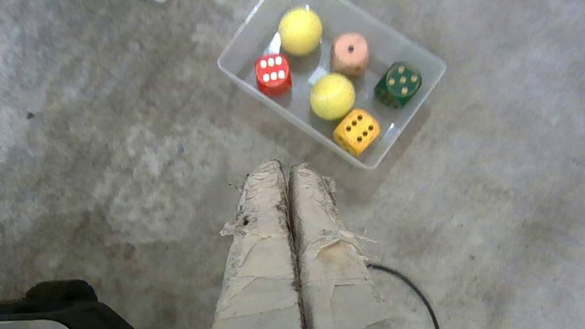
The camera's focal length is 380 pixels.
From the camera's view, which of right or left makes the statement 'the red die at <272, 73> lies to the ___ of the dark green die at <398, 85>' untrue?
Right
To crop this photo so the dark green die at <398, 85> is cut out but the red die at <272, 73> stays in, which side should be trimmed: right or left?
Right
